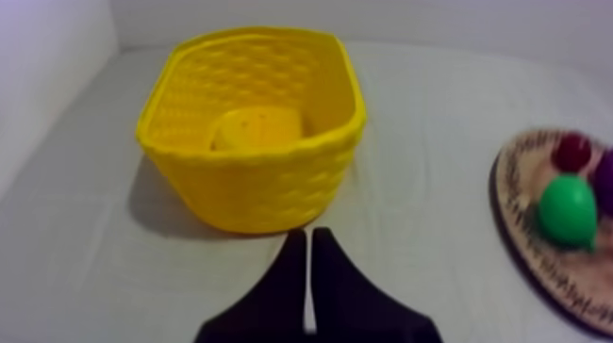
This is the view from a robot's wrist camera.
### the depth at the point at (88, 29) in inches? Roughly is fine.
22

### How much distance lies between the point at (271, 162) and the point at (433, 214), point to point in inches? Roughly is fine.
8

### Is the point at (136, 155) set back farther from the camera than the point at (272, 149)? (Y/N)
Y

### What is the distance between the camera and the point at (254, 13) in inches? Roughly is fine.
25

### Which one is closer to the lens, the point at (271, 162) or the point at (466, 104), in this image?
point at (271, 162)

### Give me the range from the camera to the point at (433, 214). [inches] Roughly is fine.
15

### how far is it the point at (88, 29) to the point at (466, 104)
[inches] Roughly is fine.
26

